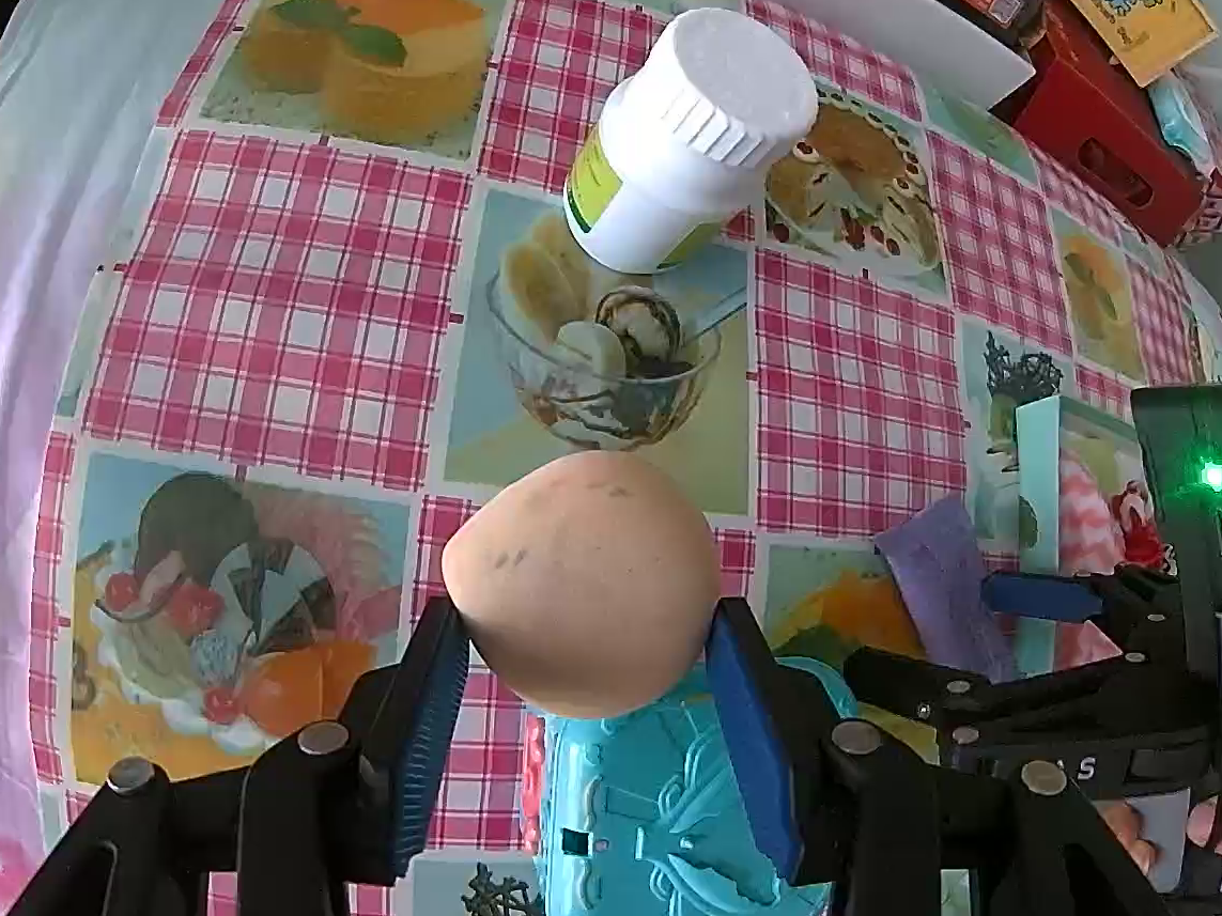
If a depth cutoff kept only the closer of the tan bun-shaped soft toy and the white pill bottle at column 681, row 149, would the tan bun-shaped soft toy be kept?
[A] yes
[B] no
A
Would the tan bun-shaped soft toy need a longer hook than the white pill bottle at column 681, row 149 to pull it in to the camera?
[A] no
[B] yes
A
